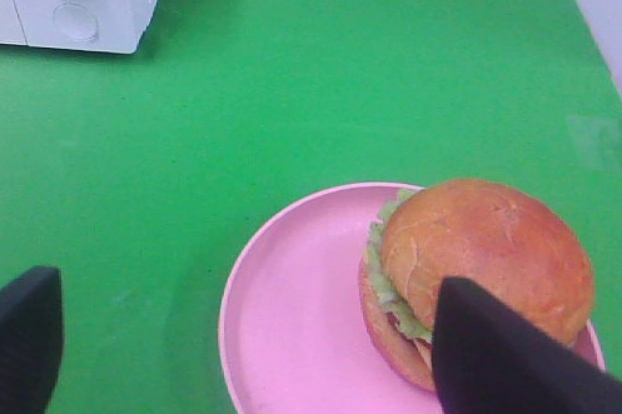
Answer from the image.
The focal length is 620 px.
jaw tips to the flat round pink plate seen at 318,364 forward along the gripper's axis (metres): 0.196
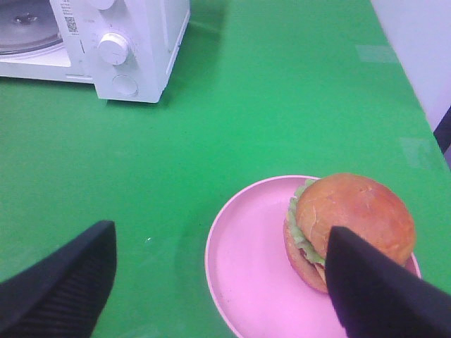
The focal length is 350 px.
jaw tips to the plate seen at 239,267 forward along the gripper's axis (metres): 0.204
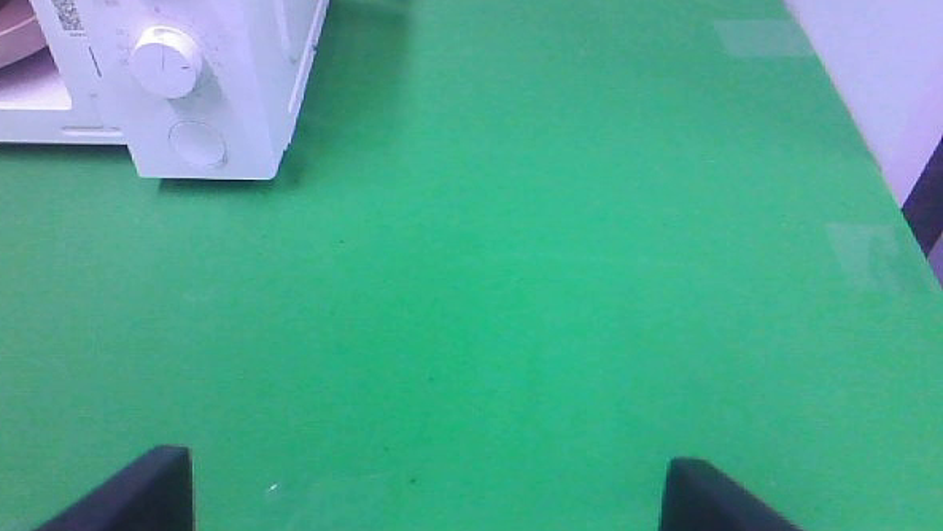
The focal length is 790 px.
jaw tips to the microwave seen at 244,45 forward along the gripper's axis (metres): 0.369
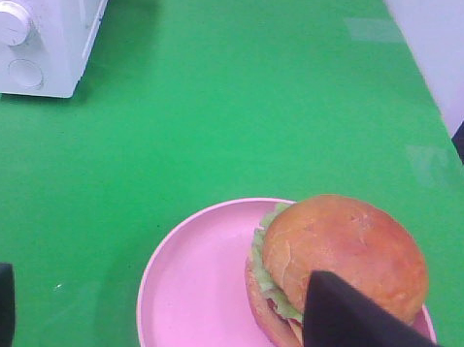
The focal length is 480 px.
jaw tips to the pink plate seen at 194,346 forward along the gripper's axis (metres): 0.191
